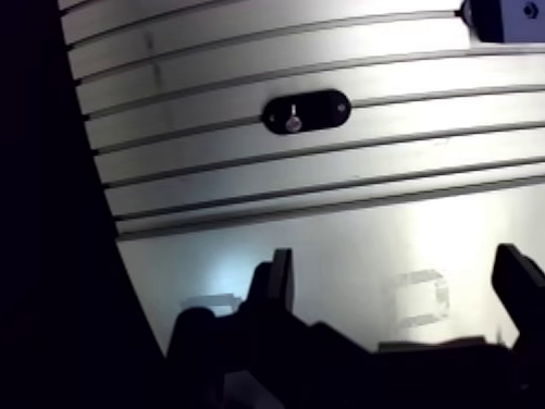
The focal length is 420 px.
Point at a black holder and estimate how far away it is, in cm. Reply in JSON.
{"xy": [325, 108], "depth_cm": 47.4}
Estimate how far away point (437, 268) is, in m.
0.567
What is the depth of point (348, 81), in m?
0.478
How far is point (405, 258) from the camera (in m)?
0.559
